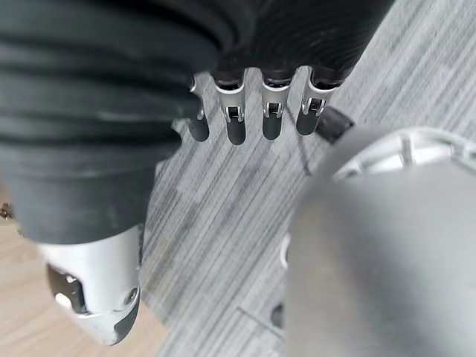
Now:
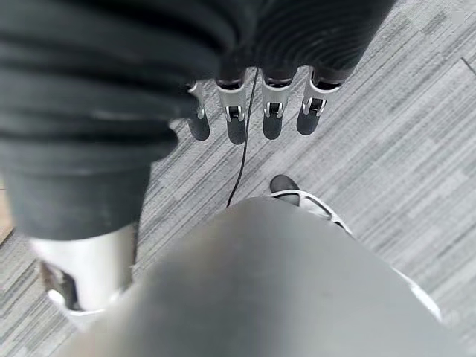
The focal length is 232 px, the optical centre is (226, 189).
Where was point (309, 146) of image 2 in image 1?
hidden
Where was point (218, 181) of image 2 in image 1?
[232, 174]
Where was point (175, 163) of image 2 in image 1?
[187, 168]
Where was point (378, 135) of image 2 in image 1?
[383, 81]
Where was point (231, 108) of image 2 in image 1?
on the gripper
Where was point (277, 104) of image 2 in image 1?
on the gripper
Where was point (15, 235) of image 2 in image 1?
hidden
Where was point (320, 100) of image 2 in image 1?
on the gripper
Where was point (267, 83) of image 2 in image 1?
on the gripper
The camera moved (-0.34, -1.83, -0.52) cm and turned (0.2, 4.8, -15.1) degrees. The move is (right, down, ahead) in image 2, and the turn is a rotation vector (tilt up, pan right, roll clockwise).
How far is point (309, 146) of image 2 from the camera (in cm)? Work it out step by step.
Match in image 1: hidden, so can't triangulate
Depth ~ 61.1 cm
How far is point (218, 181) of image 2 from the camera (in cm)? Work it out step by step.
Match in image 1: (232, 174)
Lens distortion: small
Corrected for the turn = (232, 174) rotated by (-0.2, -4.8, 15.1) degrees = (216, 174)
Disparity in y = 174 - 181 = -7 px, too small to triangulate
Depth ~ 63.3 cm
